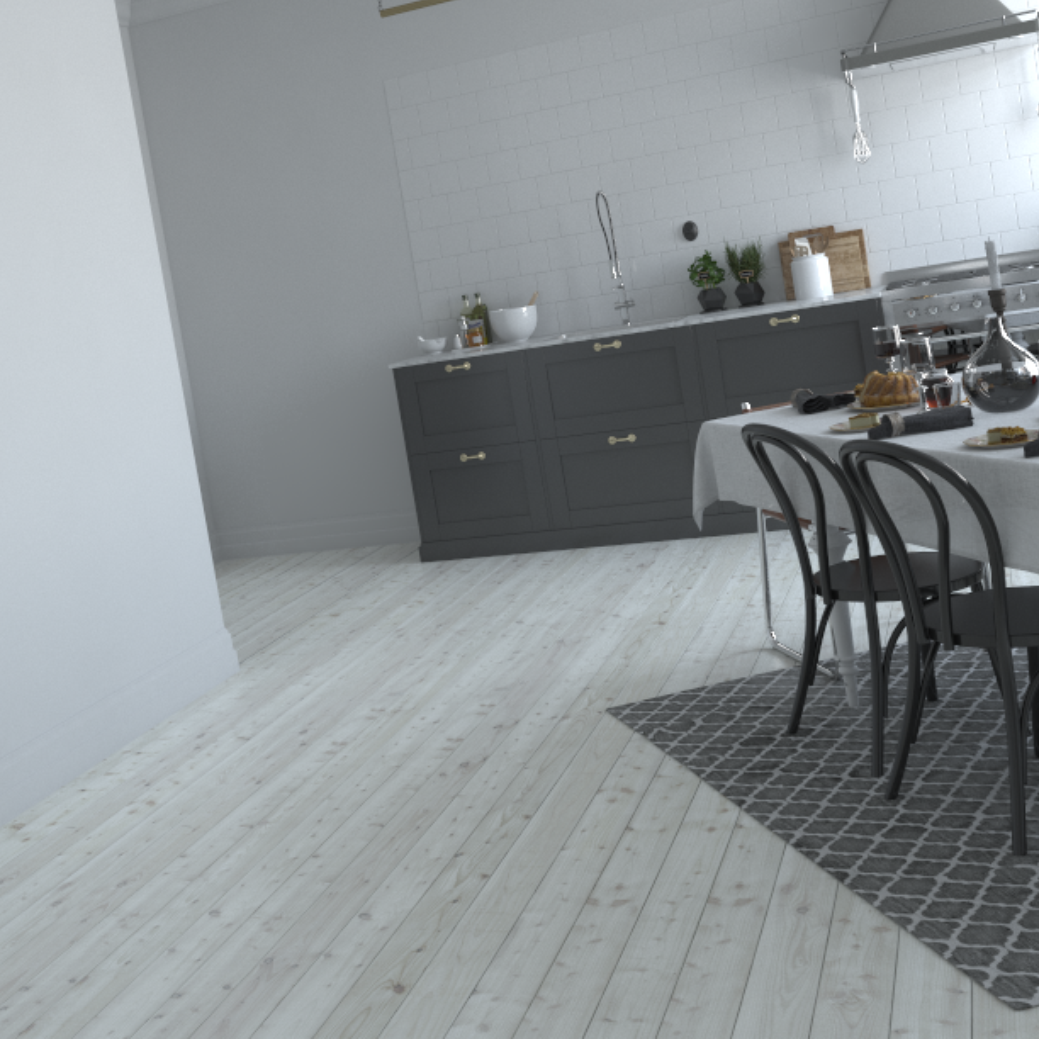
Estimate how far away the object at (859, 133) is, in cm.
720.1
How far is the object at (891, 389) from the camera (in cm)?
433.6
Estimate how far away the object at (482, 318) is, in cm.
805.7
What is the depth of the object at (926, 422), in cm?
374.3
